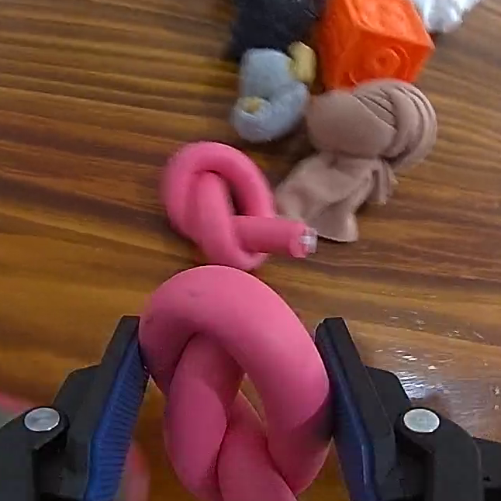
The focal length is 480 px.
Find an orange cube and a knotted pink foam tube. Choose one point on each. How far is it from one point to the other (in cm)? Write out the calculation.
Orange cube: at (373, 33), depth ≈ 23.3 cm
Knotted pink foam tube: at (209, 177), depth ≈ 20.6 cm
Difference in the image plane ≈ 11.5 cm
Depth difference = 23.3 − 20.6 = 2.7 cm
Straight-line distance = √(difference in the image plane² + depth difference²) = √(11.5² + 2.7²) = 11.8 cm
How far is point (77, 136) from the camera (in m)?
0.225
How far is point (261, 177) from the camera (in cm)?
21.3
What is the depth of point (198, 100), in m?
0.248
